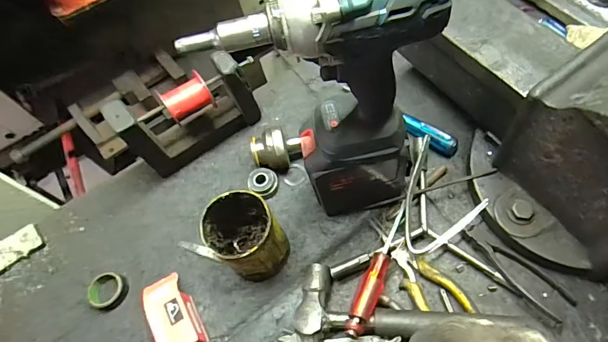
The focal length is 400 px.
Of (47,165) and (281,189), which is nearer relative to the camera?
(281,189)

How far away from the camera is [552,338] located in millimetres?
432

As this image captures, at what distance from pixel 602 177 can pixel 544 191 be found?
9.2 cm

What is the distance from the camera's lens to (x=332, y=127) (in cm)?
40.0

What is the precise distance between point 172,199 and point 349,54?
396mm

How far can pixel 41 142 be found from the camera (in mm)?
820

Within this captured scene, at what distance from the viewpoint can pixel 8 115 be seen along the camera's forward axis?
0.93m

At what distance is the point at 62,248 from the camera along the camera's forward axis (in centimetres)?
57.7

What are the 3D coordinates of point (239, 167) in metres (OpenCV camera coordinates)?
(-0.092, -0.007, 0.600)

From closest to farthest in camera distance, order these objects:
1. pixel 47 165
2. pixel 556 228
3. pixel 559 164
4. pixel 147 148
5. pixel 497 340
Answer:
pixel 497 340 < pixel 559 164 < pixel 556 228 < pixel 147 148 < pixel 47 165

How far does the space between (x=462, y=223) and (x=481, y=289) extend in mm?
80

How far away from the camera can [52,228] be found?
58.8 cm

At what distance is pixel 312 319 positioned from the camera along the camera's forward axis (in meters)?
0.46

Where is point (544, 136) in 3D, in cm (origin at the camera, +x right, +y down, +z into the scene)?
(24.7, -3.5, 38.8)

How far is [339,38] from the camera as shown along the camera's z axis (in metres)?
0.27

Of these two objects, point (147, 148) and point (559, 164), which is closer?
point (559, 164)

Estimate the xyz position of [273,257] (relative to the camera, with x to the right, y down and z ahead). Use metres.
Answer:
(-0.034, 0.098, 0.476)

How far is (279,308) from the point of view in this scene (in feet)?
1.66

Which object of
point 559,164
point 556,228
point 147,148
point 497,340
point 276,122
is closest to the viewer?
point 497,340

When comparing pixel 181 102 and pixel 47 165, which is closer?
pixel 181 102

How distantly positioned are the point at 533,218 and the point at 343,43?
340 mm

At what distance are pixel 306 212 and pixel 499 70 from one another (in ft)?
0.99

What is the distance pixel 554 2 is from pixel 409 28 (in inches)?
20.98
